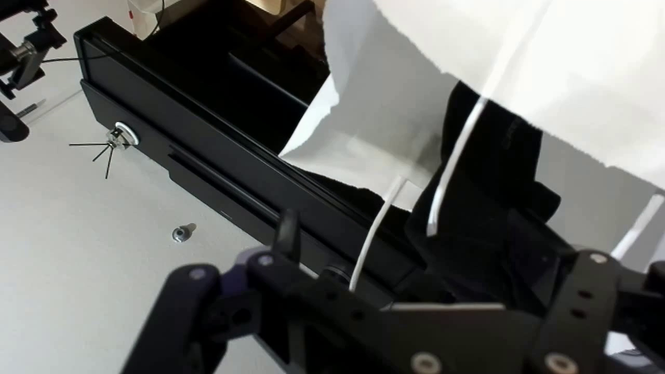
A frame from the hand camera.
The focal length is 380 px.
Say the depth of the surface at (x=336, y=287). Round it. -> Approximately 10 centimetres.
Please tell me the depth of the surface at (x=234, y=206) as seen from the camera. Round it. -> Approximately 153 centimetres.
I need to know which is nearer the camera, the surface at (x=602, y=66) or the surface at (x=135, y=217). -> The surface at (x=602, y=66).
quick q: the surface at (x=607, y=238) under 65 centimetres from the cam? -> Yes.
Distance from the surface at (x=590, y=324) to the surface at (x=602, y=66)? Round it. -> Approximately 8 centimetres.
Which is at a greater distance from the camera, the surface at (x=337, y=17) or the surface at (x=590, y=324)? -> The surface at (x=337, y=17).
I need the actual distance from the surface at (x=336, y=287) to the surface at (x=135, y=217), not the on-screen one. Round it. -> Approximately 176 centimetres.
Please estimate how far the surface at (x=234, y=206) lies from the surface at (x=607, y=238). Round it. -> Approximately 140 centimetres.
